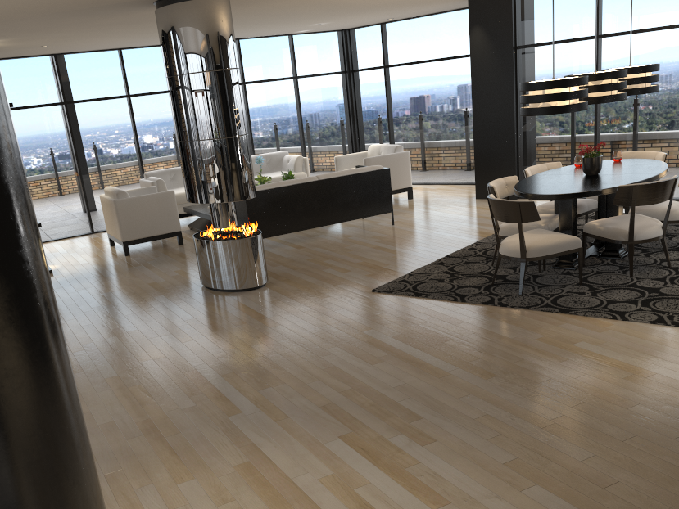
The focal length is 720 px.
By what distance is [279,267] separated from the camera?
8049 mm

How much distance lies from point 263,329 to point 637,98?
6.07 m

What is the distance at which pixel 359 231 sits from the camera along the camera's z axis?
31.4 ft

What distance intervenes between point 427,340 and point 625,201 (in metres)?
2.17

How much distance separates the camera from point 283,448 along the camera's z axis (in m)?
3.85

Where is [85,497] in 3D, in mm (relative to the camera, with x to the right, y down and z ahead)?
(-810, 773, 2212)

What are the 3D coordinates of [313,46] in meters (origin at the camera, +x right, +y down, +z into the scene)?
(-0.47, -3.62, 13.16)

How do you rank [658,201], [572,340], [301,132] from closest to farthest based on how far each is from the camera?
[572,340], [658,201], [301,132]

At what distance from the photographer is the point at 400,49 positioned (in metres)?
12.8

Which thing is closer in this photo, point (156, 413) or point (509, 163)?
point (156, 413)

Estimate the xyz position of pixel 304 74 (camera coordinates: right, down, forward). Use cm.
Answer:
(-63, -314, 1316)

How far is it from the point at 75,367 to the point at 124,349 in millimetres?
426

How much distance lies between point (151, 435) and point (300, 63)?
9950mm

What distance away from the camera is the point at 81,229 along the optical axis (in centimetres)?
1166

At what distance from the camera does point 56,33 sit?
8.45 meters

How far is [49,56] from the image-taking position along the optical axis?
11.1 m

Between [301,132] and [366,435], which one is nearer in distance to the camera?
[366,435]

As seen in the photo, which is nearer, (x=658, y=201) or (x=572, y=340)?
(x=572, y=340)

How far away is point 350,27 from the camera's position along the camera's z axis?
1303cm

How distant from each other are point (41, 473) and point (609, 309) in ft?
14.8

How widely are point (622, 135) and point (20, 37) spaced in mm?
7366

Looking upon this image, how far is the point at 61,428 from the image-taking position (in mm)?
2130

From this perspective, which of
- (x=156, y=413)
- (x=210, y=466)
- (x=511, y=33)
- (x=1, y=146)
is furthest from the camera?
(x=511, y=33)
